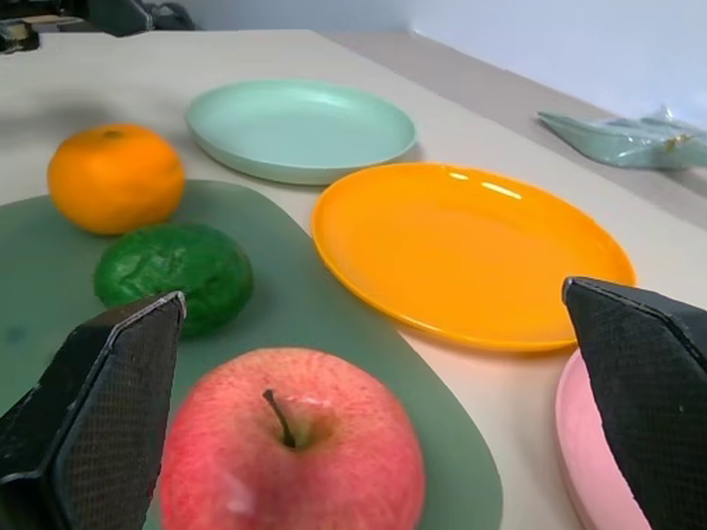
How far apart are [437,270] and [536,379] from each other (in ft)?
0.300

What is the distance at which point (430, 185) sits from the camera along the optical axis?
424 millimetres

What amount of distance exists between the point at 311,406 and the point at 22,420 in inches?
4.08

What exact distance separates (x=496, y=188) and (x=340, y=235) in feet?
0.457

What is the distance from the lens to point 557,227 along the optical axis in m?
0.398

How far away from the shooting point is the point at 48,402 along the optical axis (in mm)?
61

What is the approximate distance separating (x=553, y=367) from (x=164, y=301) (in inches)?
9.43

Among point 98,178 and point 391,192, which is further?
point 391,192

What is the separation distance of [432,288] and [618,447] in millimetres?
236

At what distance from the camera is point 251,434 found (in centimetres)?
14.5

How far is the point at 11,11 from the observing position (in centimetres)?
29.6

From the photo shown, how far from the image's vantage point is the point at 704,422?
68 millimetres

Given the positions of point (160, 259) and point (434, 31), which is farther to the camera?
point (434, 31)

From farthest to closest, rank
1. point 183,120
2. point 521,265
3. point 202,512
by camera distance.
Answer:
1. point 183,120
2. point 521,265
3. point 202,512

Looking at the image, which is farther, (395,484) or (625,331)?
(395,484)

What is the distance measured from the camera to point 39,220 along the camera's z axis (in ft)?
1.071

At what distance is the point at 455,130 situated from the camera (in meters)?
0.562

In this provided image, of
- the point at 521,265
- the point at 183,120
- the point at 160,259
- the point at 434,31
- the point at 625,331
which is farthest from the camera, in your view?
the point at 434,31

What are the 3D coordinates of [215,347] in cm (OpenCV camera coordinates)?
(-6.5, 3.9, 25.5)

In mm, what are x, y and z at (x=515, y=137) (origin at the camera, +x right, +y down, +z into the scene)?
(164, -130, 569)

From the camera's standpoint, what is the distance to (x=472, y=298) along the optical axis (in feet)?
1.049

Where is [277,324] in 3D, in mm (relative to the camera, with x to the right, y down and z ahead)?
(-38, 30, 277)

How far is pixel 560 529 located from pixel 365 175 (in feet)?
0.871
